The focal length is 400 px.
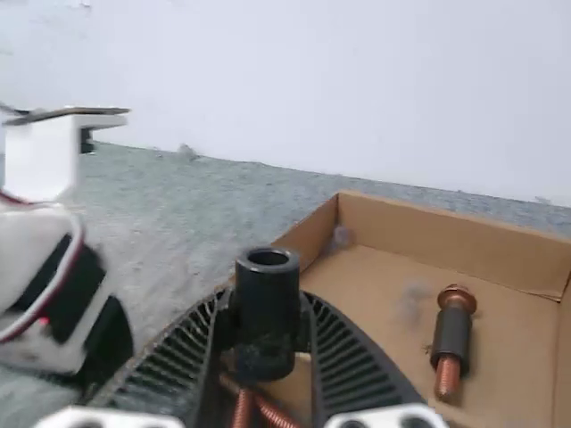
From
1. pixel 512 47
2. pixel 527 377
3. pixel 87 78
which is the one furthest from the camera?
pixel 87 78

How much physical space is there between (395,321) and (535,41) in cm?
24.7

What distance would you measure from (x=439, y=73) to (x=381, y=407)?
1.097 ft

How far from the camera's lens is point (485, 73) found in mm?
335

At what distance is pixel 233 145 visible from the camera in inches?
18.94

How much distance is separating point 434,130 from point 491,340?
21.5cm

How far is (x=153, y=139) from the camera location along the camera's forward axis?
0.54 meters

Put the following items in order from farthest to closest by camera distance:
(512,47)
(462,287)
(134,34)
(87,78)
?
(87,78) → (134,34) → (512,47) → (462,287)

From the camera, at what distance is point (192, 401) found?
0.08 metres

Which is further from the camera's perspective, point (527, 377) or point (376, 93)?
point (376, 93)

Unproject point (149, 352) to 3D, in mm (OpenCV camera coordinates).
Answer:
(-32, 30, 89)

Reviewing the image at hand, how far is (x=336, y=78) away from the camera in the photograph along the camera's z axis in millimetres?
391

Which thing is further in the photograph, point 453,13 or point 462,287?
point 453,13

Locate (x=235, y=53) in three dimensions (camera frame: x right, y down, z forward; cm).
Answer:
(-6.2, -17.1, 42.8)

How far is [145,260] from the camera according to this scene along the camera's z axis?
30.0 centimetres

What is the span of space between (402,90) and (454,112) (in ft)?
0.16

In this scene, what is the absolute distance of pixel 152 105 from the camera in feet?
1.68

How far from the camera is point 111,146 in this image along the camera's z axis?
56.0 centimetres

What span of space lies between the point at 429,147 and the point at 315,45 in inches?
5.77

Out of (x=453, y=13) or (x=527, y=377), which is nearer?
(x=527, y=377)

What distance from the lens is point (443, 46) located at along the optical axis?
340 mm

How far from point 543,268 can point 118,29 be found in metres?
0.51

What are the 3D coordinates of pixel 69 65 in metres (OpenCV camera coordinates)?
(-0.306, -0.202, 0.547)
